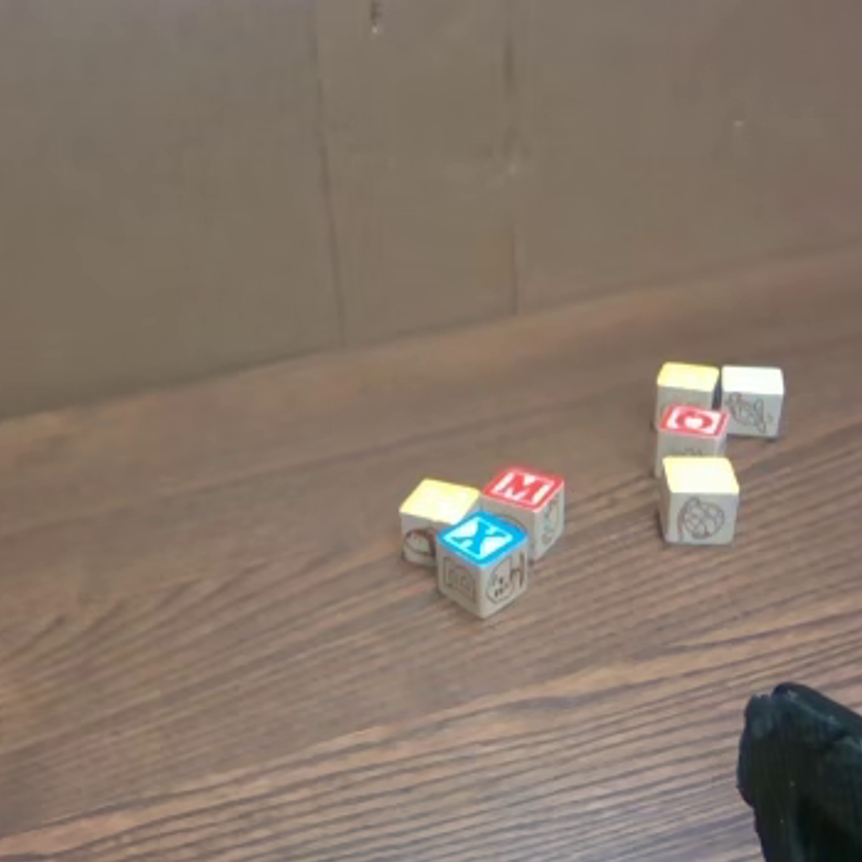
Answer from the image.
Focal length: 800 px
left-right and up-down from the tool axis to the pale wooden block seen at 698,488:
17.1 cm to the right / 10.5 cm down
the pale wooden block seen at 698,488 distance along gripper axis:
24.6 cm
